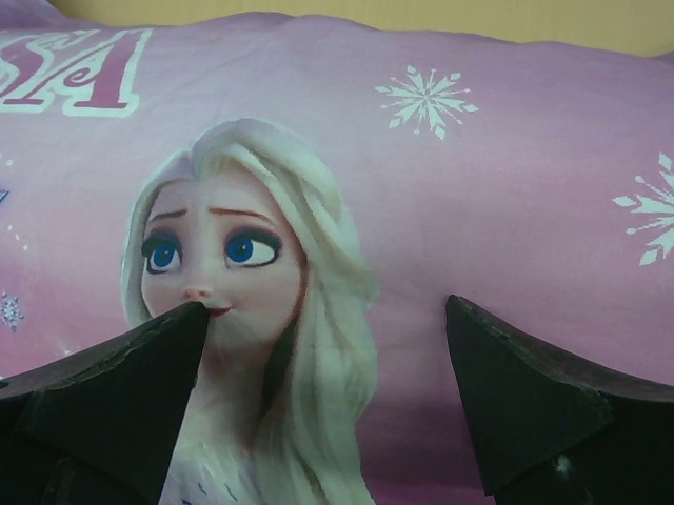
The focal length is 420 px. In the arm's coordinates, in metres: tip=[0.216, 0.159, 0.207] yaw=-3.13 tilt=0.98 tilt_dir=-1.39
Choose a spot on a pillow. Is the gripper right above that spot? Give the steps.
Pillow: at (415, 167)
Going straight down, the gripper lands at: (324, 309)
Error right in the image ≈ 0.034 m
Error up in the image ≈ 0.052 m
Image right, in the arm's axes = (cos(yaw), sin(yaw)) = (cos(-3.13), sin(-3.13)) = (-1.000, -0.012)
Image up, in the arm's axes = (-sin(yaw), cos(yaw)) = (0.012, -1.000)
Move = error right × image right + error up × image up = 0.034 × (-1.000, -0.012) + 0.052 × (0.012, -1.000) = (-0.033, -0.052) m
Goal = tip + move = (0.216, 0.159) + (-0.033, -0.052) = (0.183, 0.107) m
Distance to move = √((-0.033)² + (-0.052)²) = 0.062 m
Lined up (within 0.02 m)? 0.062 ≥ 0.02, so no
